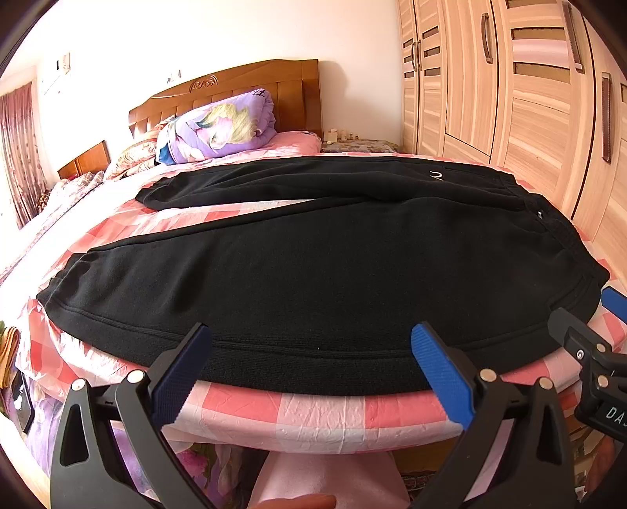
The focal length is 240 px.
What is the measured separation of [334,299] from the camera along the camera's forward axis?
22.6 cm

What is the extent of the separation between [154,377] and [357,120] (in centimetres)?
194.2

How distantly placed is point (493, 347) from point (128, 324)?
1.218 ft

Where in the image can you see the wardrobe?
(528, 98)

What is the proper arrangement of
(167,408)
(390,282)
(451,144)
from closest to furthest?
(167,408)
(390,282)
(451,144)

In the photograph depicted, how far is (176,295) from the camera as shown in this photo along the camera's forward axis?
0.779 feet

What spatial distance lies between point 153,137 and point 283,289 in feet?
5.369

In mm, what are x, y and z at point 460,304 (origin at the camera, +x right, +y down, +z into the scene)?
(142, 43, 199)

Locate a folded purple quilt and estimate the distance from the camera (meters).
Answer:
[220, 129], 1.062 meters

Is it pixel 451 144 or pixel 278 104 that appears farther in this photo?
pixel 278 104

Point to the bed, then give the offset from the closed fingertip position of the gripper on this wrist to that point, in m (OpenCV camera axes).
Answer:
(313, 415), offset (0.001, 0.082, 0.024)

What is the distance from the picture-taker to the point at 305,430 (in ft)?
0.489

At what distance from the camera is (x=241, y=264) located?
10.63 inches

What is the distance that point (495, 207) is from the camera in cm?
34.0

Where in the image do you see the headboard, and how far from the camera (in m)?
(242, 87), 1.376 m

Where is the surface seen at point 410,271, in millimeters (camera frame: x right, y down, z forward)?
(103, 13, 240)

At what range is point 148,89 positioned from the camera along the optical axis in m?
1.380

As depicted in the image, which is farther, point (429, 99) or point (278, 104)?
point (278, 104)

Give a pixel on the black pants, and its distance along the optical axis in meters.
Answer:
(333,266), 0.258 meters

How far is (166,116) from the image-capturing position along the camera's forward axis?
1.468 meters

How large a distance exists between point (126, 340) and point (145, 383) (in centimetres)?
19.4

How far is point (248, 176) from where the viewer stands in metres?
0.492
